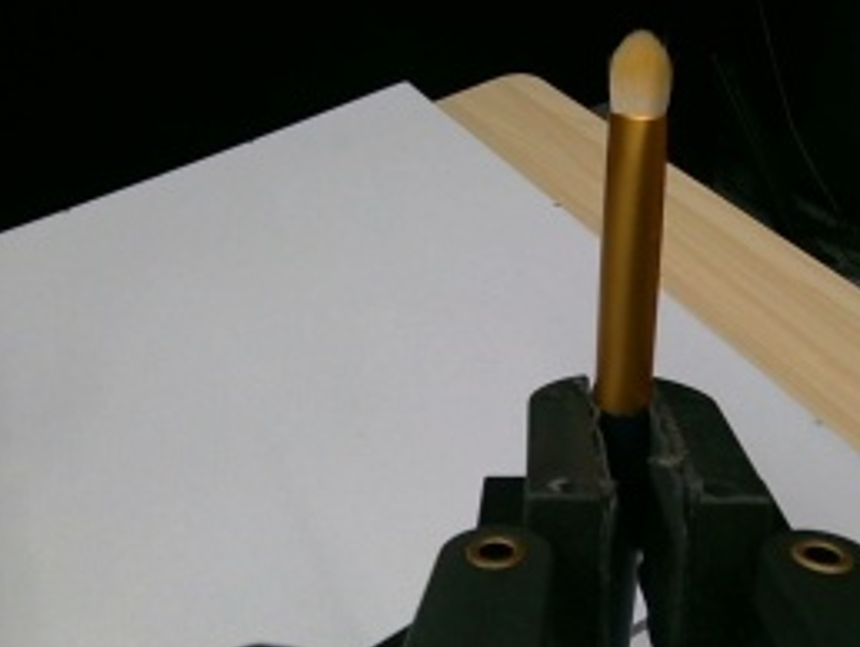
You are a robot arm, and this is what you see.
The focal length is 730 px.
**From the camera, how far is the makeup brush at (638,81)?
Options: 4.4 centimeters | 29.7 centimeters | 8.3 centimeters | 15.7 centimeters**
8.3 centimeters

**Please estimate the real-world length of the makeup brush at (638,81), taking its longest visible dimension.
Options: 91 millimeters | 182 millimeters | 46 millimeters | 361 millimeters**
46 millimeters

